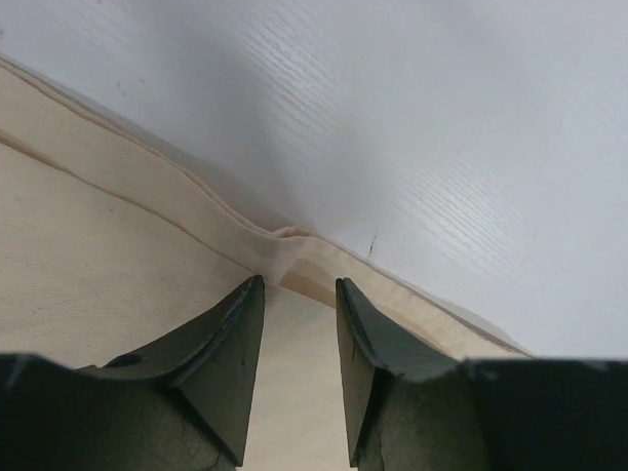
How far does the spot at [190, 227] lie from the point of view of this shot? 15.3 centimetres.
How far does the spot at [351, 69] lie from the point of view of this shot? 14.4 centimetres.
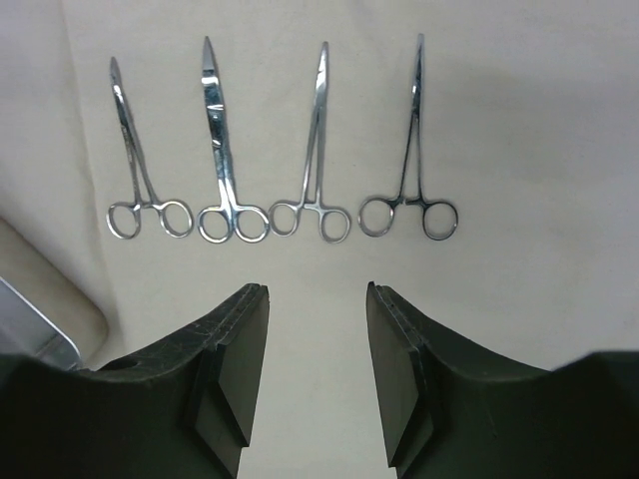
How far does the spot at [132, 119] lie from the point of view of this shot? 26.1 centimetres.
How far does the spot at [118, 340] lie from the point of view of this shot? 32.9 centimetres.
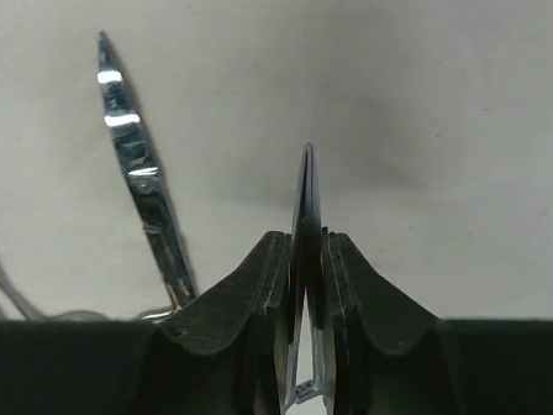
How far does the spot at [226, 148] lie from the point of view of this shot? 15.2 centimetres.
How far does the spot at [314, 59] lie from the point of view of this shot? 13.7 centimetres.
